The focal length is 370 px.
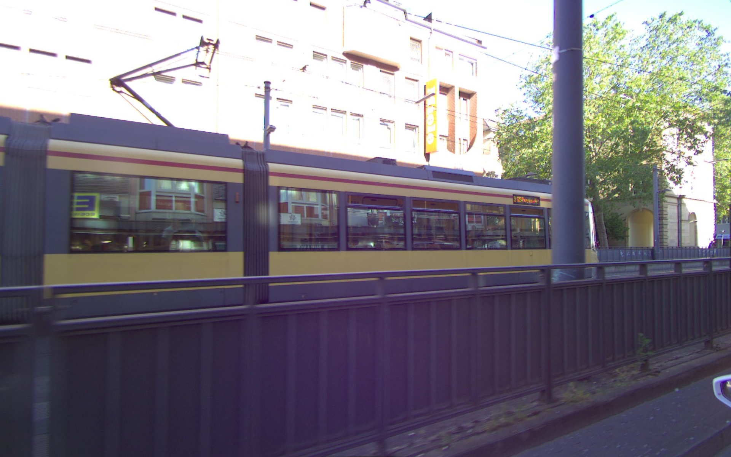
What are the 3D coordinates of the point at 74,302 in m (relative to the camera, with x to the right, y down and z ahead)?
(-4.57, 1.07, 5.83)

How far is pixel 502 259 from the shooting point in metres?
10.8

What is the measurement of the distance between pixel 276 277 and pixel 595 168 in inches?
1206

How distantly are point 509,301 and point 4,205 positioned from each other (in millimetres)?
9799

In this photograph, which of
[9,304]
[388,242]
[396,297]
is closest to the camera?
[9,304]

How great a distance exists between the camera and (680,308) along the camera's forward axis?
3.93 meters

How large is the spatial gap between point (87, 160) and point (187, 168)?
4.73ft

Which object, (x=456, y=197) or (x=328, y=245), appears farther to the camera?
(x=456, y=197)

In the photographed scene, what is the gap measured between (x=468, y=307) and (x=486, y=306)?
16.8 inches

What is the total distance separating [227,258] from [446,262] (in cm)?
539

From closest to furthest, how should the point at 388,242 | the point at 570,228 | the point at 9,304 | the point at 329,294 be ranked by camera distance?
the point at 570,228
the point at 9,304
the point at 329,294
the point at 388,242

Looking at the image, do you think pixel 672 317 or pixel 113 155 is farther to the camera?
pixel 113 155

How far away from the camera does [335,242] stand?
8.35 m

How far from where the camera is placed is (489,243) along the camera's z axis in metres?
10.8

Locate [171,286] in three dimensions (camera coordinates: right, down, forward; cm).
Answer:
(-342, 93, 651)

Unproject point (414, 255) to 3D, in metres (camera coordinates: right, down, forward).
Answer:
(1.13, 0.57, 9.22)

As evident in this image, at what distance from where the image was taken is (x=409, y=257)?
911 centimetres

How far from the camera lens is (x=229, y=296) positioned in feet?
22.9

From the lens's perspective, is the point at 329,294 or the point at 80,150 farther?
the point at 329,294

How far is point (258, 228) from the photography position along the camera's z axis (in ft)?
24.3

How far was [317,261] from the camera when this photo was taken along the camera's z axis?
7896 mm

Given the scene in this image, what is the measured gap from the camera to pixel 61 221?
5.76 m

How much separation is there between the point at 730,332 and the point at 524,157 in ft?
90.5
